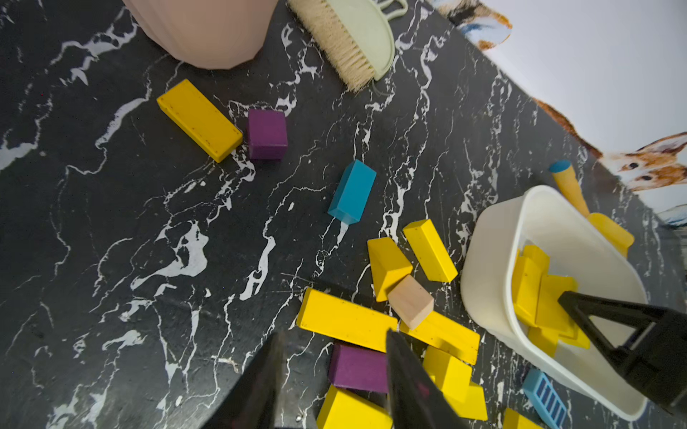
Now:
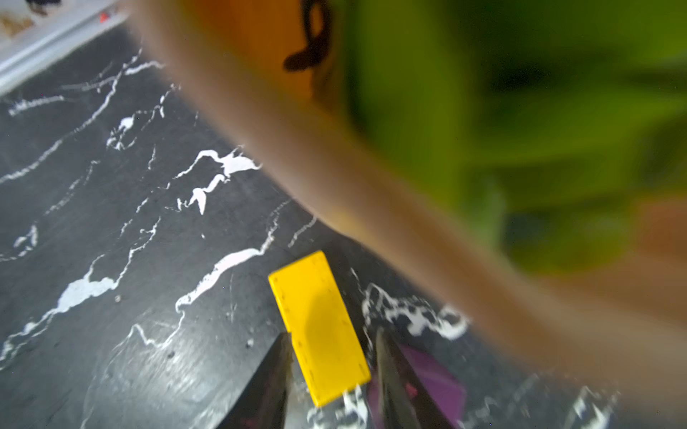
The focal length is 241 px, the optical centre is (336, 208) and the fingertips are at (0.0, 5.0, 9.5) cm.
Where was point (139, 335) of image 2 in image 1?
[75, 171]
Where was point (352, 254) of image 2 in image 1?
[210, 87]
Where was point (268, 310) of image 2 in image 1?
[169, 130]
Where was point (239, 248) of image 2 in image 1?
[129, 100]
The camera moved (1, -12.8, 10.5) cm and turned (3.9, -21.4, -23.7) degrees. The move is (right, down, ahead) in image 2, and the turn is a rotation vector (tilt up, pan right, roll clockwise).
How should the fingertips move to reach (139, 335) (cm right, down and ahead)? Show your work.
Match in image 1: (75, 171)
Lens distortion: small
With the camera's turn undone = (75, 171) rotated by (-3.9, 21.4, 23.7) degrees = (242, 133)
Disparity in y = 133 − 335 = -202 px
Pixels from centre = 133 − 208 = -75 px
Depth = (focal length × move down − pixels from centre × move ahead) ÷ disparity = (241 × (-12.8) − (-75) × 10.5) ÷ (-202) = (-3084.8 − (-787.5)) ÷ (-202) = -2297.3 ÷ (-202) = 11.4 cm
Right of the camera ≈ -9.4 cm
Down from the camera ≈ 5.6 cm
From the fingertips = (right, down, depth) − fingertips = (-9.4, 5.6, 11.4) − (0.0, 5.0, 9.5) = (-9.4, 0.6, 1.9) cm
Between the fingers? no
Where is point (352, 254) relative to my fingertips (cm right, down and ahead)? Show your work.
Match in image 1: (210, 87)
Lens distortion: small, but non-square pixels can throw off triangulation
Depth by eye ≈ 13.3 cm
Right of the camera = (x − centre x) × depth ÷ focal length = (352 − 336) × 13.3 ÷ 241 = 0.9 cm
Down from the camera = (y − centre y) × depth ÷ focal length = (254 − 208) × 13.3 ÷ 241 = 2.5 cm
From the fingertips = (right, down, depth) − fingertips = (0.9, 2.5, 13.3) − (0.0, 5.0, 9.5) = (0.9, -2.5, 3.8) cm
Between the fingers? no
